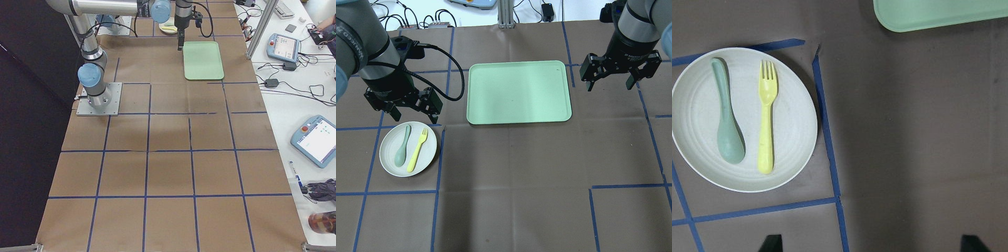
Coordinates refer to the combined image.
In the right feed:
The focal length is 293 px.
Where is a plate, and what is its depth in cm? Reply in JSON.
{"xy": [792, 123], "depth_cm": 42.6}
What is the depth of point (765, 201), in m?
0.473
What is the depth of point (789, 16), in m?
0.383
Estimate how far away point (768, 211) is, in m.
0.478
